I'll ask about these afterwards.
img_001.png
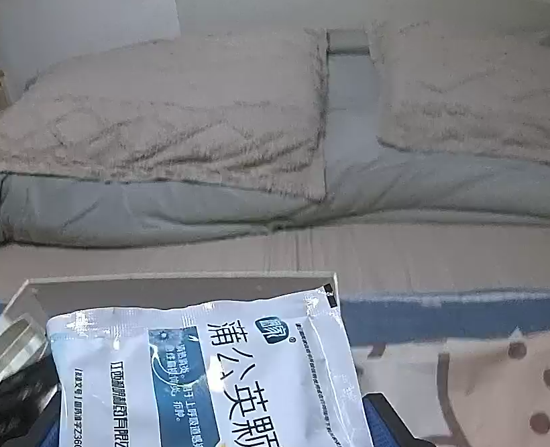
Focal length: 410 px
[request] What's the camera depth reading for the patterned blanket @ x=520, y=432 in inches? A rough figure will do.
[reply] about 12 in
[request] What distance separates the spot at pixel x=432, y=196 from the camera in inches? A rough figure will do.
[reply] about 26 in
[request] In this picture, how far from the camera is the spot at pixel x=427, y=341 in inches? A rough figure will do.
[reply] about 15 in
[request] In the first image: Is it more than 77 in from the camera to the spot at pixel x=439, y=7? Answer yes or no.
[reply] no
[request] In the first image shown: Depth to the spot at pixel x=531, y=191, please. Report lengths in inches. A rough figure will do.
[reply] about 24 in
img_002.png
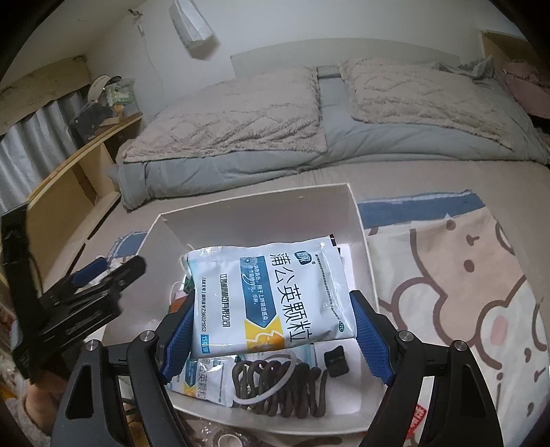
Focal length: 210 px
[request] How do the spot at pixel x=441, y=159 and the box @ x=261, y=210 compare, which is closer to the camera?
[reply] the box @ x=261, y=210
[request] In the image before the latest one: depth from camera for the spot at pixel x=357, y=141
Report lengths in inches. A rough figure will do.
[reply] about 27 in
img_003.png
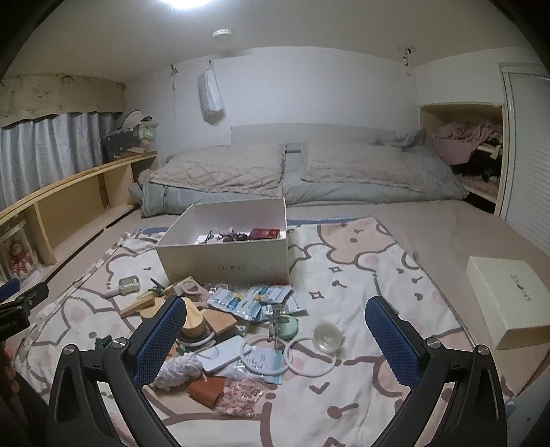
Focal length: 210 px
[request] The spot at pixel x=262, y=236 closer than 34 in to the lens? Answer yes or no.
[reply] yes
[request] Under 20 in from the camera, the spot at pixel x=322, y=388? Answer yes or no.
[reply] yes
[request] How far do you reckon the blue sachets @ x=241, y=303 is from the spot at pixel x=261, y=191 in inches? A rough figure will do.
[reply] about 27 in
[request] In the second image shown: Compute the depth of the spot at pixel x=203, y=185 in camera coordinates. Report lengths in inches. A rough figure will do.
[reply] about 24 in
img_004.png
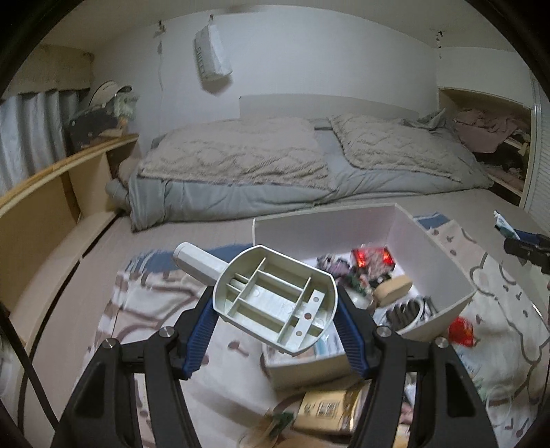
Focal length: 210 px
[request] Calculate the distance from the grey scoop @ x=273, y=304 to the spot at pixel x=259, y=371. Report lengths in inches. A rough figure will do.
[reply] about 9 in
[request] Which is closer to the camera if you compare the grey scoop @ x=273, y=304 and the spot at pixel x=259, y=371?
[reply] the grey scoop @ x=273, y=304
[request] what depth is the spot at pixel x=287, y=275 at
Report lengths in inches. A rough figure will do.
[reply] about 5 in
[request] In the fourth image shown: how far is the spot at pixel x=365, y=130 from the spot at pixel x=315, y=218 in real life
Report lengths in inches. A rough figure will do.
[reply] about 27 in
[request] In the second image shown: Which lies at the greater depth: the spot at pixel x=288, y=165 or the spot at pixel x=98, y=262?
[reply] the spot at pixel x=288, y=165
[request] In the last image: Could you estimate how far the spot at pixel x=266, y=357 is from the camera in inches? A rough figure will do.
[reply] about 7 in
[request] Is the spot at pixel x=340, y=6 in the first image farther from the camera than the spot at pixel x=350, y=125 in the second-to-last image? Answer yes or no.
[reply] no
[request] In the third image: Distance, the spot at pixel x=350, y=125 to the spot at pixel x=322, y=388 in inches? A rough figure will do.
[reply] about 57 in
